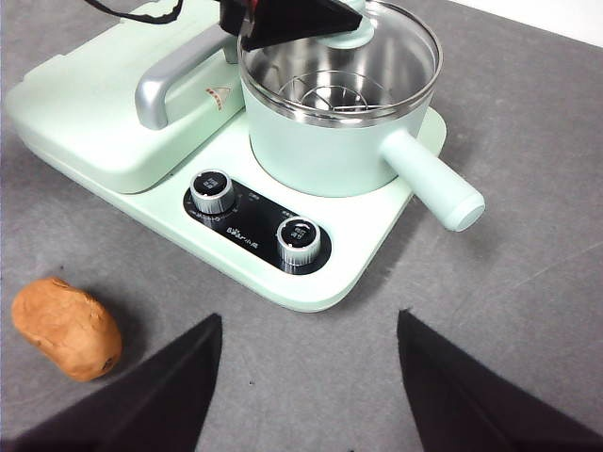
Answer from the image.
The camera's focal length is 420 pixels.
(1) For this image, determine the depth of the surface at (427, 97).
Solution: Approx. 319mm
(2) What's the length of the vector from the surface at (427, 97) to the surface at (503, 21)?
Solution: Approx. 415mm
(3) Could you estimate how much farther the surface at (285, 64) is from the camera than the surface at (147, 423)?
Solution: Approx. 302mm
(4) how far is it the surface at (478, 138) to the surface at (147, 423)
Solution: Approx. 481mm
